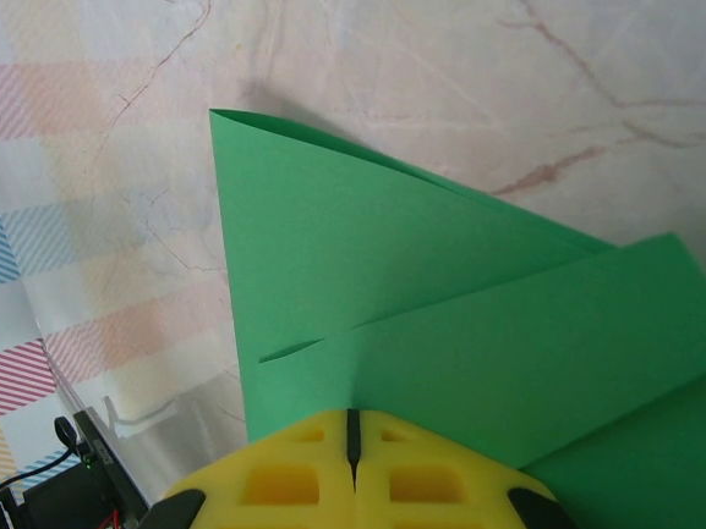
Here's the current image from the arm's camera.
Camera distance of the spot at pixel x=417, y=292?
Around 72 millimetres.
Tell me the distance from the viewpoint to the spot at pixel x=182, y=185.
Around 126 millimetres.
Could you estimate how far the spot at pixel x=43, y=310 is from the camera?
Around 490 millimetres.
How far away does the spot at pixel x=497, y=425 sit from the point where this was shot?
Around 69 millimetres.
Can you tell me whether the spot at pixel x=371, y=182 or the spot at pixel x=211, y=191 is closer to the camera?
The spot at pixel x=371, y=182.
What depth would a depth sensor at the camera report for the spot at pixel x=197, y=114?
Around 108 millimetres.
